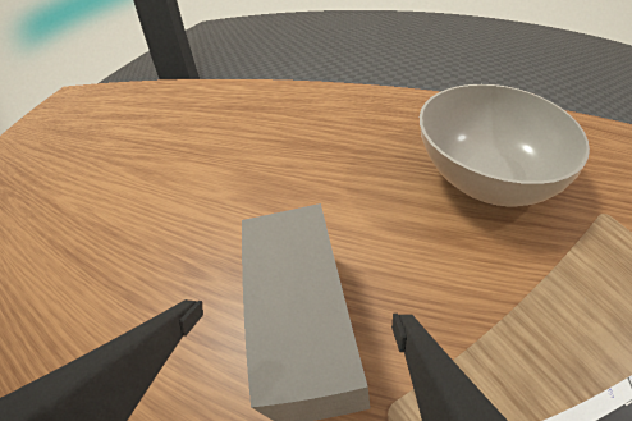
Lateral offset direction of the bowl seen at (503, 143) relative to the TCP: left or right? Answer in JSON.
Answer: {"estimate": "right"}
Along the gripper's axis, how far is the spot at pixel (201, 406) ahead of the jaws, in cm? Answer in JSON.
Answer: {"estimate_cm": 6.3}
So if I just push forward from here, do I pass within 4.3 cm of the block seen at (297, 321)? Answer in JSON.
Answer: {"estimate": true}
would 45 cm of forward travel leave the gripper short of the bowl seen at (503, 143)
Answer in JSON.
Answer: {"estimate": false}
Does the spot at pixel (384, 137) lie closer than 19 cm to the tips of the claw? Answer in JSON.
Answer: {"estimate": false}
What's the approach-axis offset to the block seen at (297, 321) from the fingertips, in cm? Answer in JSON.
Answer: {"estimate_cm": 5.4}
